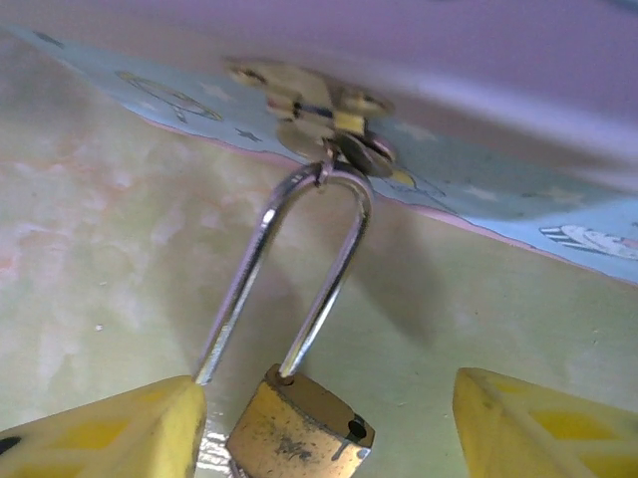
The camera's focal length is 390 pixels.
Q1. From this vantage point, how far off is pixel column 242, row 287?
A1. 77mm

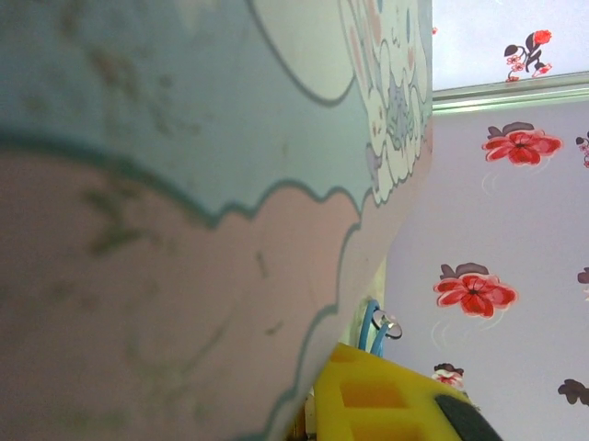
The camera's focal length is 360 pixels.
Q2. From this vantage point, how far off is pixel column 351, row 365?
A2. 74mm

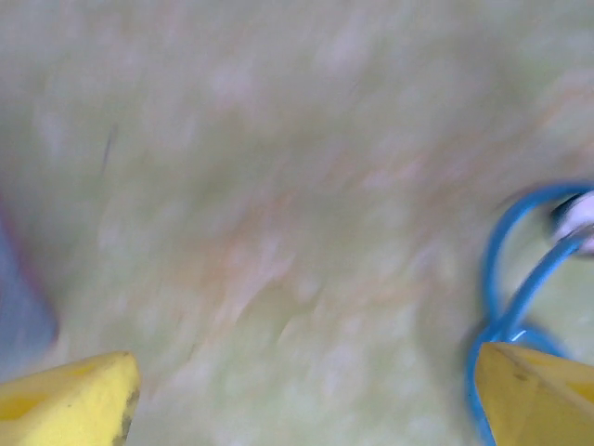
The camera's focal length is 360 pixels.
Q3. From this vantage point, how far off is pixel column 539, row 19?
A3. 246mm

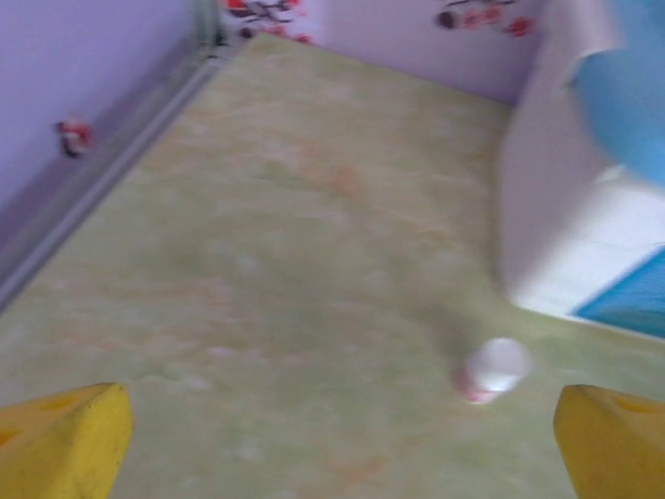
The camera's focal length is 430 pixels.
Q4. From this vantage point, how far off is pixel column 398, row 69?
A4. 511mm

